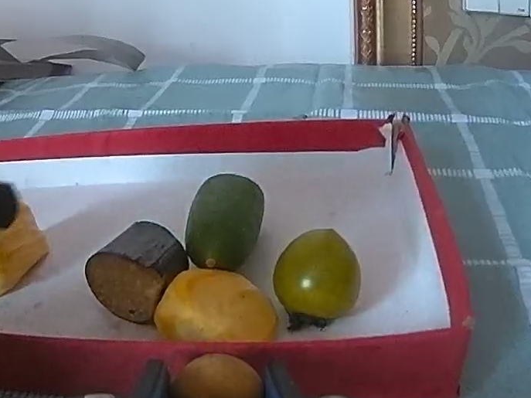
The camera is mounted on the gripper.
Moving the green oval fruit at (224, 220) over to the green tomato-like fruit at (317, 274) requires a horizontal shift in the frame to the right.
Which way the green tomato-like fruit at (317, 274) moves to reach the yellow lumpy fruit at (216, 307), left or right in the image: left.
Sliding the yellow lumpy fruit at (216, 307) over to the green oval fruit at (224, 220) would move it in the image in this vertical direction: up.
